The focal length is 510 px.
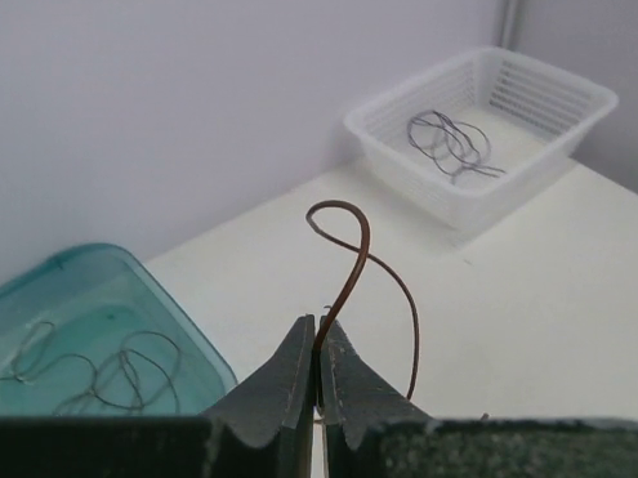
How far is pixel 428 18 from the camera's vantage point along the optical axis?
30.94 inches

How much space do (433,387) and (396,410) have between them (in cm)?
51.3

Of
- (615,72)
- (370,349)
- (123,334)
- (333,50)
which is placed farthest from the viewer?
(615,72)

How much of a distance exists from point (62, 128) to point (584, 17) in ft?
2.467

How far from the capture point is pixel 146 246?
2.376 ft

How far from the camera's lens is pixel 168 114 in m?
0.626

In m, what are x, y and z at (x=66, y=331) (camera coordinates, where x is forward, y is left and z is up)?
(0.658, 0.333, -0.122)

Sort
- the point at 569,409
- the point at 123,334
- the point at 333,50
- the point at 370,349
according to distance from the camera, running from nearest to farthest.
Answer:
1. the point at 569,409
2. the point at 370,349
3. the point at 123,334
4. the point at 333,50

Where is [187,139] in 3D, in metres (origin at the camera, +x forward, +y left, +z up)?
(0.663, 0.170, 0.128)

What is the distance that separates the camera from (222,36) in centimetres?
61.0

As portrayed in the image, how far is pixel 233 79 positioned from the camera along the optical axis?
0.652 meters

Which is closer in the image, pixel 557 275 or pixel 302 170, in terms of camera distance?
pixel 557 275

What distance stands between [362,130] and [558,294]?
35.0cm

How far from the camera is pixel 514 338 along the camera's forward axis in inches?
23.40

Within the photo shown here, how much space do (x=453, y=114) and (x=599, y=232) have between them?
343 mm

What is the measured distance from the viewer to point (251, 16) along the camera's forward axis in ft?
2.023

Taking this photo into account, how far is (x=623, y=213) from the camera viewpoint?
2.369ft

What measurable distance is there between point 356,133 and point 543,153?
258mm

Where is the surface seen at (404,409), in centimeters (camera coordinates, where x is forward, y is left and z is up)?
(8.2, -1.4, -2.8)

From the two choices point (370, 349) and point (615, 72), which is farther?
point (615, 72)

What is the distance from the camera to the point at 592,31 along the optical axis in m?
0.780

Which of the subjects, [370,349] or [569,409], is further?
[370,349]

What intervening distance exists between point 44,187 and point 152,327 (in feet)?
0.691
